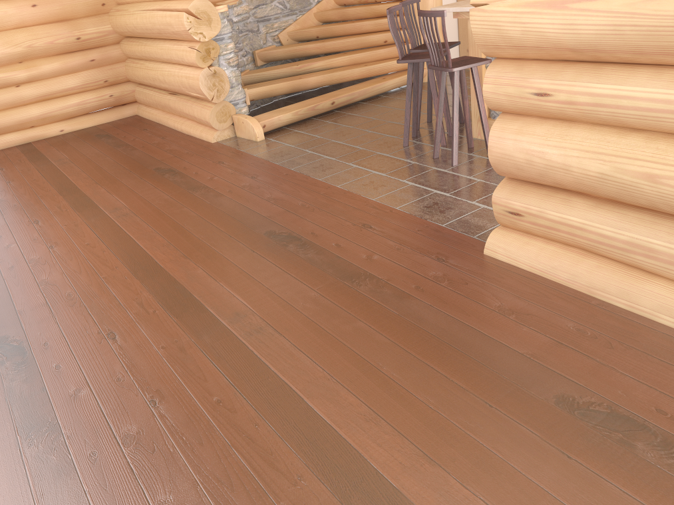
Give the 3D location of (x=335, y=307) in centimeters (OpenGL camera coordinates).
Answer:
(-1, -32, -346)

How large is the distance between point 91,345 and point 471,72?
3.74 metres

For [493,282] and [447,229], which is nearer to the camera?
[493,282]

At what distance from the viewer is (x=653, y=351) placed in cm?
272

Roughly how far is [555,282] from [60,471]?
2695mm

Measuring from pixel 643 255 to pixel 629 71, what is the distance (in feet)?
2.94

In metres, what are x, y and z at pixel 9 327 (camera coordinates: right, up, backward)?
(-2.11, -0.49, -3.81)

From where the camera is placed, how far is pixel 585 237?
10.5ft

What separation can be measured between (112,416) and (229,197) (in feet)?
9.45

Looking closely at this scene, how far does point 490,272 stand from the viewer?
3557mm

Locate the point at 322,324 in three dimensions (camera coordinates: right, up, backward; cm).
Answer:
(-8, -41, -332)

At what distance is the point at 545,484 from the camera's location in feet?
7.09

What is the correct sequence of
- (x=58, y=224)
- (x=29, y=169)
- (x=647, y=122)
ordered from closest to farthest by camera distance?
(x=647, y=122) → (x=58, y=224) → (x=29, y=169)

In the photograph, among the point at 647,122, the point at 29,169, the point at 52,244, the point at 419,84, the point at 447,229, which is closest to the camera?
the point at 647,122

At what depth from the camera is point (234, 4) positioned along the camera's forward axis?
26.5ft

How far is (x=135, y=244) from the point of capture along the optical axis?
15.6 ft

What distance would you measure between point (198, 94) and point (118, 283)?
3.66 meters

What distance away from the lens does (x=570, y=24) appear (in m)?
2.77

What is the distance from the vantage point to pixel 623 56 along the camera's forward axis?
2716 millimetres

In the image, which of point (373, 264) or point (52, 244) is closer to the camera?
point (373, 264)

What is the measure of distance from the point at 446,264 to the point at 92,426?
2.20 meters

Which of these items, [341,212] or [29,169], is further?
[29,169]

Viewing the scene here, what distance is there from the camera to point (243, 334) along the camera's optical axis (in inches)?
132
